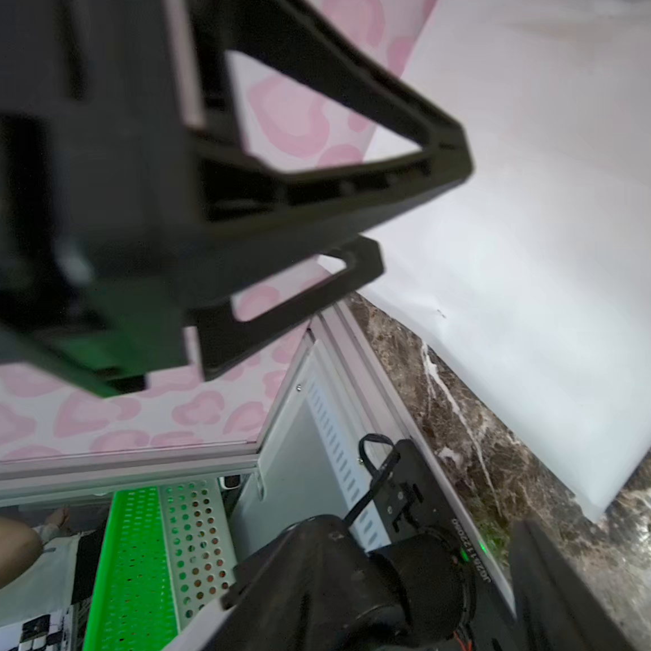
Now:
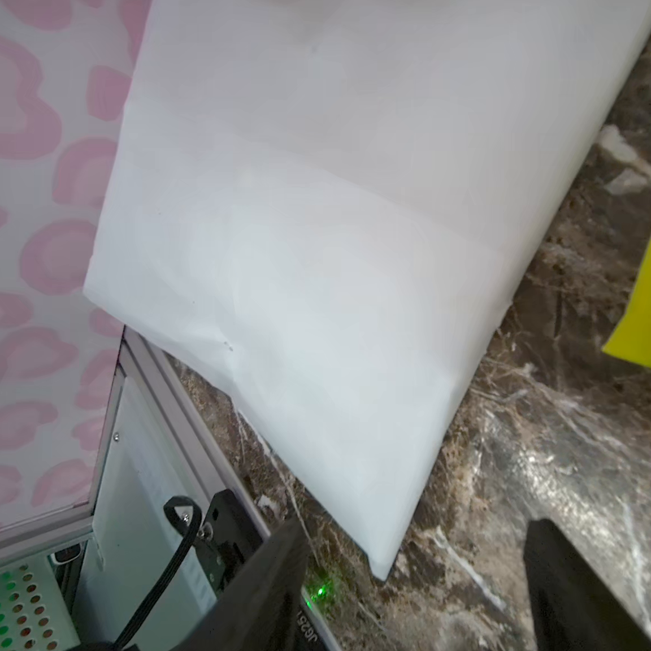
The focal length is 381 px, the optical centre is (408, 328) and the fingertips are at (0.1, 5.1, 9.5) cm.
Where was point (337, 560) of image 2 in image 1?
[522, 512]
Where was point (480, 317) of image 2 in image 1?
out of view
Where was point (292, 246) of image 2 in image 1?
[542, 228]
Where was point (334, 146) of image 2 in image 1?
[601, 148]
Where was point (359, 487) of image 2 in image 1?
[582, 442]
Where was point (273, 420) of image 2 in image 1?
[489, 377]
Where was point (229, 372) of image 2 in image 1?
[440, 335]
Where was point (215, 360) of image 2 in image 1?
[428, 324]
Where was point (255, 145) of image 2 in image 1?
[516, 147]
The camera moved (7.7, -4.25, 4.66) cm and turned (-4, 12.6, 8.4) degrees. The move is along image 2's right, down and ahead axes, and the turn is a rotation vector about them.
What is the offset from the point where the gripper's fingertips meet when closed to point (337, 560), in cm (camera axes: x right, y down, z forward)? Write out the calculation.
Same point in image 1: (522, 512)
Lens distortion: small
With the camera's turn undone = (522, 512) rotated by (4, -12.6, -8.4) degrees = (455, 462)
Parallax in x = 455 − 337 = 118 px
Pixels from centre = 455 − 408 = 47 px
Depth = (focal length × move right − pixels from centre × move ahead) / parallax = (381 × 7.7 − 47 × 4.66) / 118 = (2933.7 − 219.02) / 118 = 2714.68 / 118 = 23.0 cm
Right of the camera ≈ -4.4 cm
Down from the camera ≈ 13.1 cm
Offset = (right, down, depth) − fingertips = (-4.4, 13.1, 23.0) − (0.1, 5.1, 9.5) = (-4.5, 8.0, 13.5) cm
If I closed now, would that point be between the fingertips? no
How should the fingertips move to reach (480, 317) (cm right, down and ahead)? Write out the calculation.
Same point in image 1: out of view, so can't triangulate
Depth ≈ 15.4 cm
Right of the camera = (x − centre x) × depth / focal length = (480 − 408) × 15.4 / 381 = 2.9 cm
Down from the camera = (y − centre y) × depth / focal length = (317 − 328) × 15.4 / 381 = -0.4 cm
Offset = (right, down, depth) − fingertips = (2.9, -0.4, 15.4) − (0.1, 5.1, 9.5) = (2.8, -5.5, 5.9) cm
If I closed now, would that point be between the fingertips? no
